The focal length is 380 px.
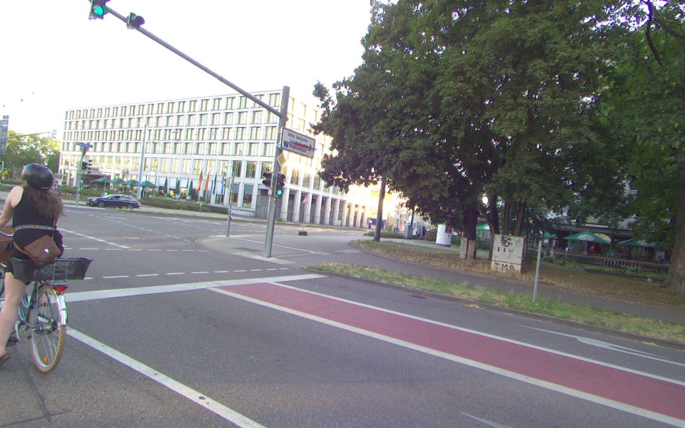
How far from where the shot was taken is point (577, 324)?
863 cm

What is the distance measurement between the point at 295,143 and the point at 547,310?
9896 millimetres

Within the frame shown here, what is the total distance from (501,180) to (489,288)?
3.54 meters

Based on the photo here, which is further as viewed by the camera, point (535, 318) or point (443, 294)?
point (443, 294)

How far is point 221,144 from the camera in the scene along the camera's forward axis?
250 feet

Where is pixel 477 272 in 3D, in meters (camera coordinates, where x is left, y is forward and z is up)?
(-5.57, 15.70, -2.31)

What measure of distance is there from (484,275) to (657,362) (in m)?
8.77

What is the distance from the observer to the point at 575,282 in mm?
14751

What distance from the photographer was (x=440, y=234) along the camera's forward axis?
122 ft

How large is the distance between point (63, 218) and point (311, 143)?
494 inches

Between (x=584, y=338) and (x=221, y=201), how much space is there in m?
64.6

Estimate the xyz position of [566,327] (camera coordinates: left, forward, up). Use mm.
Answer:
(-4994, 8488, -2449)

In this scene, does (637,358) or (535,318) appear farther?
(535,318)

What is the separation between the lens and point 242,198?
72.3 m

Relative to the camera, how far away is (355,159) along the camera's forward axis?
17.8m

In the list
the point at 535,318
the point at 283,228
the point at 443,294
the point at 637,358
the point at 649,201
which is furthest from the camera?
the point at 283,228

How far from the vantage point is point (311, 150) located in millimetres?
15563

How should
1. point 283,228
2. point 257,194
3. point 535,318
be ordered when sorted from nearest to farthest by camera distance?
point 535,318
point 283,228
point 257,194

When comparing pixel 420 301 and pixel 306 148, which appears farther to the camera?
pixel 306 148

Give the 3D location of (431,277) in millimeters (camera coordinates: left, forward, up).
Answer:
(-3220, 13831, -2239)

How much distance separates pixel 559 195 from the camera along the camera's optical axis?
43.2ft

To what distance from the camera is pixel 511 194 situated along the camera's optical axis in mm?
15131

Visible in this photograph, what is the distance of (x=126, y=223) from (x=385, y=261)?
1418 centimetres
